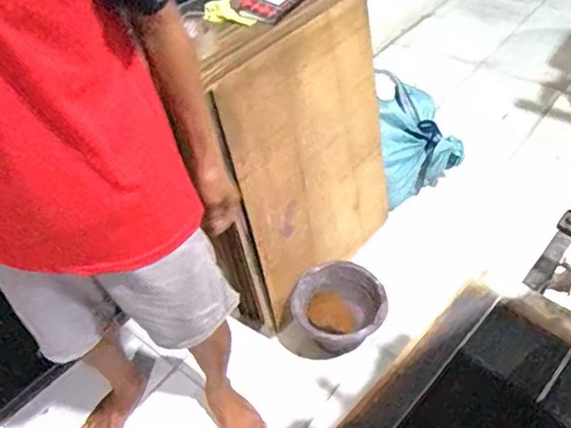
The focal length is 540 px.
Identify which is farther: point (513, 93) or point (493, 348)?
point (513, 93)

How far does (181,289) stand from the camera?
93.6 cm

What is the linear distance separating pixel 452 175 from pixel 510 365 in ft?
5.257

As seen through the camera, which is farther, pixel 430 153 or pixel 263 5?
pixel 430 153

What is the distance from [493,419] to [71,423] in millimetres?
1199

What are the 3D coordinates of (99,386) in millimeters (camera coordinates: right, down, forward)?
(-501, 464, 1461)

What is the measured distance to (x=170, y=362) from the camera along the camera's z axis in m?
1.539

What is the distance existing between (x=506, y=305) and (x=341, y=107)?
909mm

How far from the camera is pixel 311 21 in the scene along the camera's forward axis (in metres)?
1.314

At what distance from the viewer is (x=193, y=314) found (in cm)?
98.3

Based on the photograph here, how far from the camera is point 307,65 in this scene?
1300 millimetres

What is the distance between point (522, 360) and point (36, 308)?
77.8cm

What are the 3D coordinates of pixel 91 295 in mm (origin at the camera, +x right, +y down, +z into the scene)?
(-346, 147, 970)

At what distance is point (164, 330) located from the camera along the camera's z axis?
974mm

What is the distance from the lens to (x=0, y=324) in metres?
1.285

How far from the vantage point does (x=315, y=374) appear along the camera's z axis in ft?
4.932

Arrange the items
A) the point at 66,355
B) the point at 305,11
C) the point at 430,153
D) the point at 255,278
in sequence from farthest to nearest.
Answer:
the point at 430,153
the point at 255,278
the point at 305,11
the point at 66,355

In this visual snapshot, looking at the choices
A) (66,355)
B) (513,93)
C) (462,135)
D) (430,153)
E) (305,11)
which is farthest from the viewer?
(513,93)

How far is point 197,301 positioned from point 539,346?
56.1 centimetres

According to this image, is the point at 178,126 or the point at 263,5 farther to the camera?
the point at 263,5

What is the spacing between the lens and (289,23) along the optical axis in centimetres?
131.3

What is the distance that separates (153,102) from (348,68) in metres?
0.810

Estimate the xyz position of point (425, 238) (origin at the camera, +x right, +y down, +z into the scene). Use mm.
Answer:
(496, 86, 1916)
